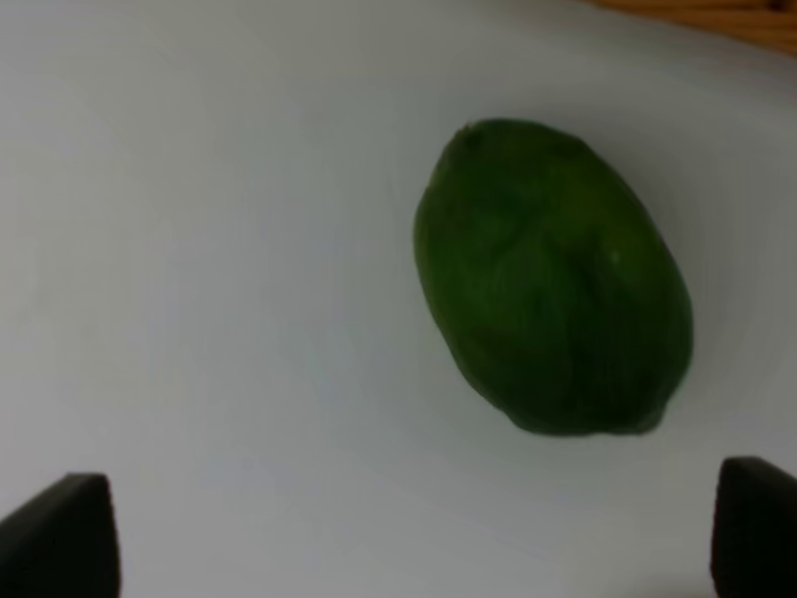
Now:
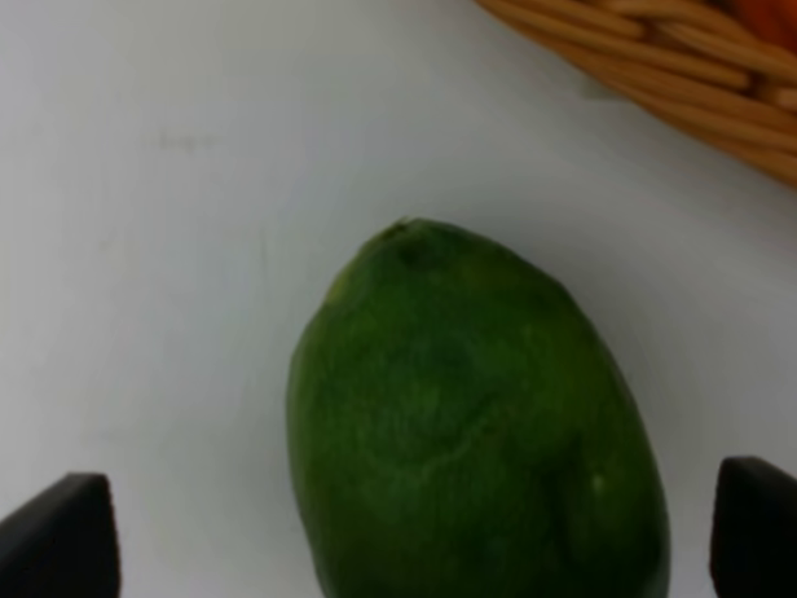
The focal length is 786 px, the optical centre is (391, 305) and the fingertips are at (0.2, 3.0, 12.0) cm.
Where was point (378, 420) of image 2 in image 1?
[466, 244]
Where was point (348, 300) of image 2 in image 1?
[439, 181]
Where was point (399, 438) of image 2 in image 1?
[479, 251]
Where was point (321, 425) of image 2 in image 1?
[431, 259]
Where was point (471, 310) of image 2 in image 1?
[515, 165]
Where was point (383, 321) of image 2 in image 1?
[460, 187]
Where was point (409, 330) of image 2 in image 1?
[476, 187]
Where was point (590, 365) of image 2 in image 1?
[603, 182]
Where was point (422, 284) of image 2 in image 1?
[481, 158]
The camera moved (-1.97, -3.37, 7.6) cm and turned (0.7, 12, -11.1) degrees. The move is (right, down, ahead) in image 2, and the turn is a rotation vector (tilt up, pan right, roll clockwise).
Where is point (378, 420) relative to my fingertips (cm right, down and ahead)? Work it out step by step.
In image 1: (466, 244)
Lens distortion: small
With the camera's turn undone = (466, 244) rotated by (-0.7, -12, 11.1) degrees = (311, 253)
Disparity in y = 253 - 420 = -167 px
Pixels from centre = 253 - 305 = -52 px
Depth = (focal length × move down - pixels from centre × move ahead) / disparity = (786 × (-3.37) - (-52) × 7.6) / (-167) = (-2648.82 - (-395.2)) / (-167) = -2253.62 / (-167) = 13.5 cm
Right of the camera = (x - centre x) × depth / focal length = (378 - 391) × 13.5 / 786 = -0.2 cm
Down from the camera = (y - centre y) × depth / focal length = (420 - 305) × 13.5 / 786 = 2.0 cm
Offset = (right, down, depth) - fingertips = (-0.2, 2.0, 13.5) - (0.2, 3.0, 12.0) = (-0.4, -1.0, 1.5) cm
Between the fingers? no
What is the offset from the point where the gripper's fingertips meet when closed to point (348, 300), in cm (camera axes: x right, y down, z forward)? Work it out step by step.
In image 1: (439, 181)
Lens distortion: small
With the camera's turn undone = (439, 181) rotated by (-0.7, -12, 11.1) degrees = (297, 186)
Disparity in y = 186 - 300 = -114 px
Pixels from centre = 186 - 305 = -119 px
Depth = (focal length × move down - pixels from centre × move ahead) / disparity = (786 × (-3.37) - (-119) × 7.6) / (-114) = (-2648.82 - (-904.4)) / (-114) = -1744.42 / (-114) = 15.3 cm
Right of the camera = (x - centre x) × depth / focal length = (348 - 391) × 15.3 / 786 = -0.8 cm
Down from the camera = (y - centre y) × depth / focal length = (300 - 305) × 15.3 / 786 = -0.1 cm
Offset = (right, down, depth) - fingertips = (-0.8, -0.1, 15.3) - (0.2, 3.0, 12.0) = (-1.0, -3.1, 3.3) cm
Between the fingers? no
